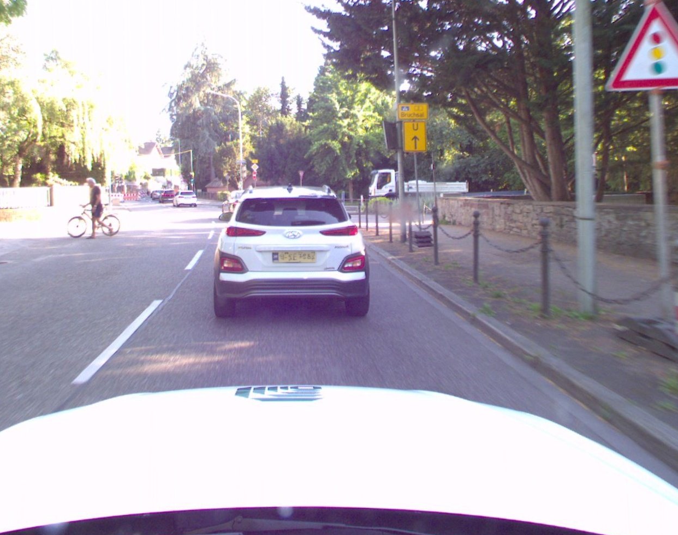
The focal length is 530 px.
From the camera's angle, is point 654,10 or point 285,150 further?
point 285,150

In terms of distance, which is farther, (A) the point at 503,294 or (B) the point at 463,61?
(B) the point at 463,61

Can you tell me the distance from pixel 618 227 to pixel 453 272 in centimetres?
361

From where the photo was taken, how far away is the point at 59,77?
71.1ft

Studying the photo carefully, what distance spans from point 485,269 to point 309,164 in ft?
140

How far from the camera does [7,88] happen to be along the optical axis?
20.6m

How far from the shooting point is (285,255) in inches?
221

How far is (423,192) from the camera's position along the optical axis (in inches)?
1396

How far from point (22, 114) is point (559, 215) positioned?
24273 millimetres

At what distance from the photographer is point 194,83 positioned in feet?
240

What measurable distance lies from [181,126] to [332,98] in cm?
3575

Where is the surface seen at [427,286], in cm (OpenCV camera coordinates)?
(124, 23, 809)

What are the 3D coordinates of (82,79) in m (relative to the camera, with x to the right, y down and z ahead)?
(-20.90, -14.92, 39.04)

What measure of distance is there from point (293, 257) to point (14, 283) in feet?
19.6

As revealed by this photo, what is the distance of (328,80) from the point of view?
48459 millimetres

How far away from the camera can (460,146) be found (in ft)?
160

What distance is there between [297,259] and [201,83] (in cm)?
7283

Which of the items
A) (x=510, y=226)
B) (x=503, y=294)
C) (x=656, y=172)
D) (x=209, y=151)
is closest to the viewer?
(x=503, y=294)

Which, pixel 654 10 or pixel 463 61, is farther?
pixel 463 61

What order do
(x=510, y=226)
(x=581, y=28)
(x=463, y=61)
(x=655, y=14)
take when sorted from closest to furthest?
(x=655, y=14) → (x=581, y=28) → (x=463, y=61) → (x=510, y=226)

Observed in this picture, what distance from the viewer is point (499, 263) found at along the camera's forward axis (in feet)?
31.9

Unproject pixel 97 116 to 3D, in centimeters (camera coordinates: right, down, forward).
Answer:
(-1077, -654, 2171)

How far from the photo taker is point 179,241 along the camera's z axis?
14510mm
